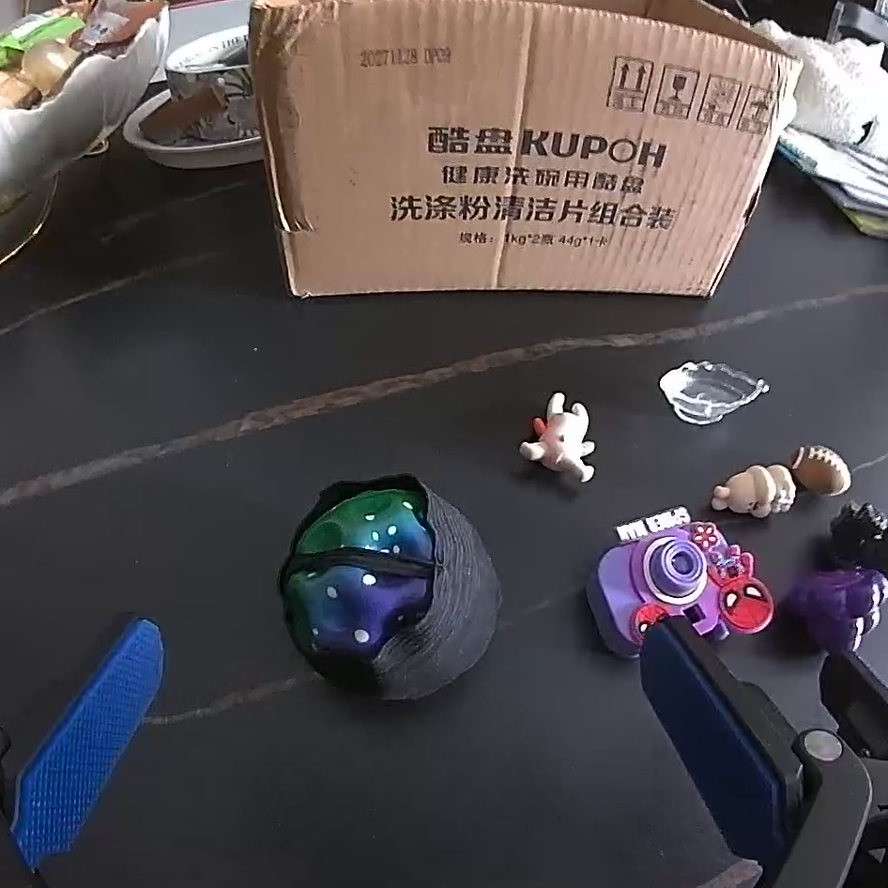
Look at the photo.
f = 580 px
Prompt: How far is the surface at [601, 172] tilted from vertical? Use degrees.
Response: 2

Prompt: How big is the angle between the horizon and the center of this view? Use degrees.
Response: 55

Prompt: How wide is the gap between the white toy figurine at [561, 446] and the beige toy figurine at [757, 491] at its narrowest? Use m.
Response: 0.05

